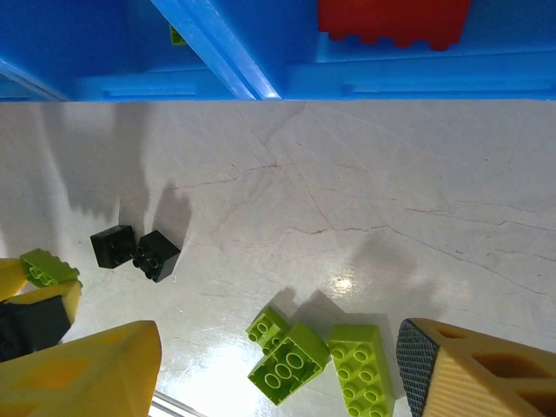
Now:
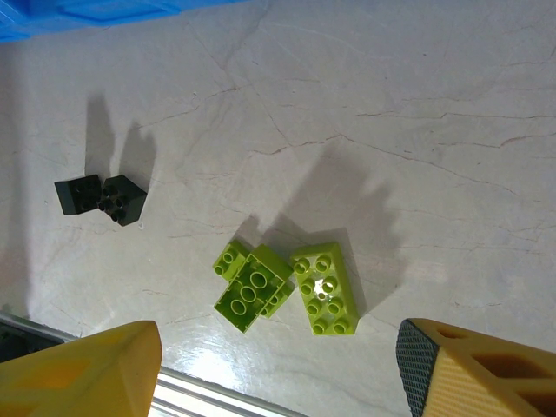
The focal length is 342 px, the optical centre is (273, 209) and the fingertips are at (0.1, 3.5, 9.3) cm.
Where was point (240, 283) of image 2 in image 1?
[276, 359]
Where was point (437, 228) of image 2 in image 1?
[486, 329]
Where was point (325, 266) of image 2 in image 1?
[364, 355]
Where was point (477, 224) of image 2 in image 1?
[532, 333]
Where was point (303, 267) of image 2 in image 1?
[341, 352]
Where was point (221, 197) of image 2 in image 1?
[257, 266]
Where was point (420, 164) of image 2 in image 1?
[472, 266]
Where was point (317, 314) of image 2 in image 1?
[353, 398]
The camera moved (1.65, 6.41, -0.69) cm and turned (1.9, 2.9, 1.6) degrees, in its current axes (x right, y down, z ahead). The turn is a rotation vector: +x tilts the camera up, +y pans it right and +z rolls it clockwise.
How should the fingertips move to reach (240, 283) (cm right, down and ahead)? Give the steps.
Match in image 1: (276, 359)
Lens distortion: small
Corrected for the turn = (276, 359) rotated by (-1.9, -2.9, -1.6) degrees = (263, 373)
Shift in y = 373 - 283 = 90 px
Pixels from centre = 373 - 209 = 164 px
Depth = (focal length * move down - pixels from centre * move ahead) / shift = (342 * 6.41 - 164 * (-0.69)) / 90 = (2192.22 - (-113.16)) / 90 = 2305.38 / 90 = 25.6 cm
Right of the camera = (x - centre x) * depth / focal length = (240 - 273) * 25.6 / 342 = -2.5 cm
Down from the camera = (y - centre y) * depth / focal length = (283 - 209) * 25.6 / 342 = 5.5 cm
Offset = (right, down, depth) - fingertips = (-2.5, 5.5, 25.6) - (0.1, 3.5, 9.3) = (-2.6, 2.0, 16.3) cm
Would the fingertips close on that exact spot? no
